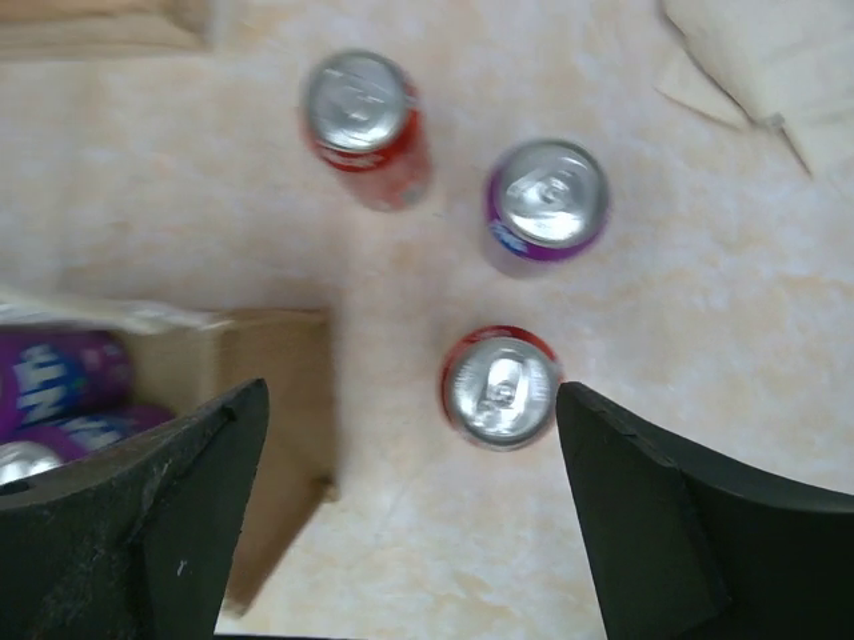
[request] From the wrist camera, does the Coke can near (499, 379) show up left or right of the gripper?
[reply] right
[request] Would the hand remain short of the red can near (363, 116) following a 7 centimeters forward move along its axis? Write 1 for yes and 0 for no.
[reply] 1
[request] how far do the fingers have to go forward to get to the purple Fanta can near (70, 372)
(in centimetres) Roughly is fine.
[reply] 10 centimeters
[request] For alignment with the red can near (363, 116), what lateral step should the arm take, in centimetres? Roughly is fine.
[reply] left by 3 centimeters
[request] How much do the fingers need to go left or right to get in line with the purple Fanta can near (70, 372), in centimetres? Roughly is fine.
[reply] left by 22 centimeters
